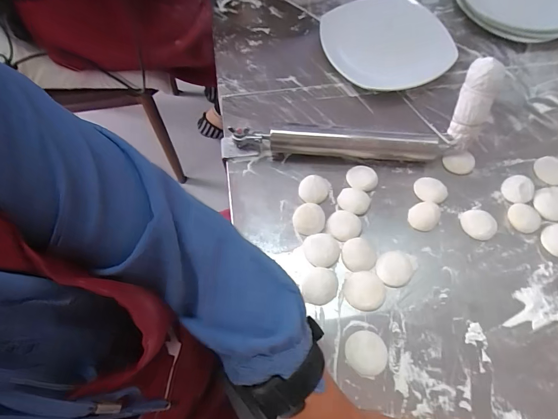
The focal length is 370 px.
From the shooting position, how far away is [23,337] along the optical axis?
18.1 cm

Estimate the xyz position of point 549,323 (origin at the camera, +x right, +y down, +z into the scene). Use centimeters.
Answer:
(28.6, 12.0, 38.9)

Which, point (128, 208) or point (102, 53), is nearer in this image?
point (128, 208)

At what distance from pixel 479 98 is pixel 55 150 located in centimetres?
40.0

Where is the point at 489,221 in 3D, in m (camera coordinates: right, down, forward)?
(0.244, 0.014, 0.427)

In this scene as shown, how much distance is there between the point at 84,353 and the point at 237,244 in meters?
0.119

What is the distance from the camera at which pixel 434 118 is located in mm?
502

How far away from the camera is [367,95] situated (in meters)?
0.516

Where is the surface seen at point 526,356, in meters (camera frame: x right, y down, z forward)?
(0.253, 0.150, 0.376)

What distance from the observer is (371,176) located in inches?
17.68

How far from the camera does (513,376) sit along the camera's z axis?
36.8cm

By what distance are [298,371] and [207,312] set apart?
3.54 inches

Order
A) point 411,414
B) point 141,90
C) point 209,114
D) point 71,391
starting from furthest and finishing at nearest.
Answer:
1. point 209,114
2. point 141,90
3. point 411,414
4. point 71,391

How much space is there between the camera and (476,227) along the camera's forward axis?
0.423 meters

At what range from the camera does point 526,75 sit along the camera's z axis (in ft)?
1.726

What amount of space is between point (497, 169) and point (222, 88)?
0.376 meters

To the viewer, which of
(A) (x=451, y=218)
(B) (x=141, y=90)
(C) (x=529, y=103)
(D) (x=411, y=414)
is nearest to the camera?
(D) (x=411, y=414)

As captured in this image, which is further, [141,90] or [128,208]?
[141,90]

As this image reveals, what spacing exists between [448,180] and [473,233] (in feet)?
0.237

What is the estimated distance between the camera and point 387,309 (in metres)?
0.393

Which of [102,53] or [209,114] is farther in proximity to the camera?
[209,114]

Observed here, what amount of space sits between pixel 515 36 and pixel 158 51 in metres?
0.588

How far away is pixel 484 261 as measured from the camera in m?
0.414
